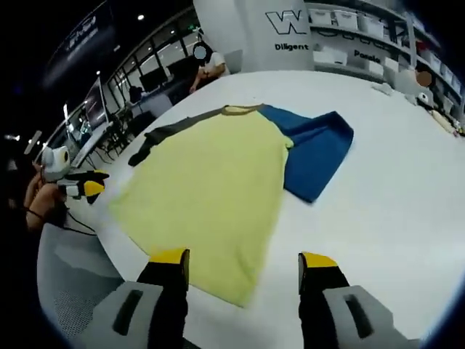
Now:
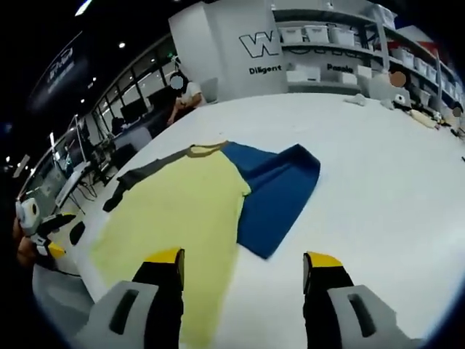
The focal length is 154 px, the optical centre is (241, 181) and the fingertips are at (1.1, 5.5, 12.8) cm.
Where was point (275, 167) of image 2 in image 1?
[314, 128]
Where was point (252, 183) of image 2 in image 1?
[294, 139]
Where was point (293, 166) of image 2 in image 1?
[330, 130]
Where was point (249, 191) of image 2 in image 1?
[292, 144]
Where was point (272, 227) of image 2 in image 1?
[314, 177]
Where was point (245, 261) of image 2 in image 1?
[291, 204]
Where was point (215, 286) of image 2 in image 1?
[260, 227]
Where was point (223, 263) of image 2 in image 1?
[268, 205]
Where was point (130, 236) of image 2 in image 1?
[159, 186]
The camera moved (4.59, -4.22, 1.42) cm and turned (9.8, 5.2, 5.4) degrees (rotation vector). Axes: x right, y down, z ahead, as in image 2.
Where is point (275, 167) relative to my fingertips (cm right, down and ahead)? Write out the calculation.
In image 1: (314, 128)
Lens distortion: too large to triangulate
Depth ≈ 27.2 cm
Right of the camera ≈ 6.2 cm
Down from the camera ≈ -2.5 cm
Offset = (right, down, depth) − fingertips = (6.2, -2.5, 27.2) − (1.1, 5.5, 12.8) = (5.1, -8.0, 14.4) cm
Would the fingertips close on that exact spot? no
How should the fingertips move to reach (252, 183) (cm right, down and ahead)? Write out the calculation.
In image 1: (294, 139)
Lens distortion: too large to triangulate
Depth ≈ 26.6 cm
Right of the camera = (x − centre x) × depth ÷ focal length = (252 − 241) × 26.6 ÷ 154 = 1.9 cm
Down from the camera = (y − centre y) × depth ÷ focal length = (183 − 181) × 26.6 ÷ 154 = 0.3 cm
Offset = (right, down, depth) − fingertips = (1.9, 0.3, 26.6) − (1.1, 5.5, 12.8) = (0.8, -5.2, 13.8) cm
Would the fingertips close on that exact spot? no
